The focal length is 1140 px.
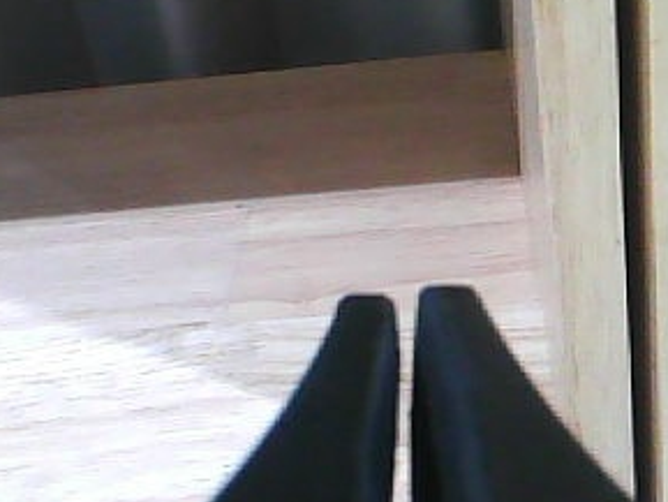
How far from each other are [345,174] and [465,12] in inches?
7.62

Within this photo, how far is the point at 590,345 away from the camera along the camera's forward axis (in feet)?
0.938

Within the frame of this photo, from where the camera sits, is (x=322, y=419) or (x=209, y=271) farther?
(x=209, y=271)

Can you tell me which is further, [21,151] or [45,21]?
[45,21]

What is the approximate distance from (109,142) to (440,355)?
456mm

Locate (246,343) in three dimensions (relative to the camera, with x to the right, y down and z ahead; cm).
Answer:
(-2.9, 3.1, 39.7)

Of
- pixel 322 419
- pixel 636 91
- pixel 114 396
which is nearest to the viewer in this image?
pixel 322 419

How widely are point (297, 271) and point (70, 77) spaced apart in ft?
0.976

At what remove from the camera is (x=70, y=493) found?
354 millimetres

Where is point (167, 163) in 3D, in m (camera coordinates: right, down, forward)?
(-0.074, -0.039, 0.513)

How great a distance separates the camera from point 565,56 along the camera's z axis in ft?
0.799

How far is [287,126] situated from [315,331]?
0.155 metres

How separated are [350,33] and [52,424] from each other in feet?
1.104

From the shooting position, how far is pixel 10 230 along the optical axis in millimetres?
483

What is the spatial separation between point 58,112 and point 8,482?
0.257 meters

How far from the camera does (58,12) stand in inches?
25.63

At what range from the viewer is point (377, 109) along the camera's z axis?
0.527m

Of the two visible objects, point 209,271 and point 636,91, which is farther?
point 209,271

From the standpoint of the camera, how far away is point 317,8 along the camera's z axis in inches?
25.36

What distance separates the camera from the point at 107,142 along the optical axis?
54.0cm

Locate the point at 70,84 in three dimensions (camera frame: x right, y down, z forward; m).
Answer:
(-0.152, -0.096, 0.668)

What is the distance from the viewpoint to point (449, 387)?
0.317 feet

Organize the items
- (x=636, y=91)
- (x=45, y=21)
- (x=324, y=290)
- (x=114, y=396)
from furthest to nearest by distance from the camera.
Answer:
(x=45, y=21), (x=324, y=290), (x=114, y=396), (x=636, y=91)
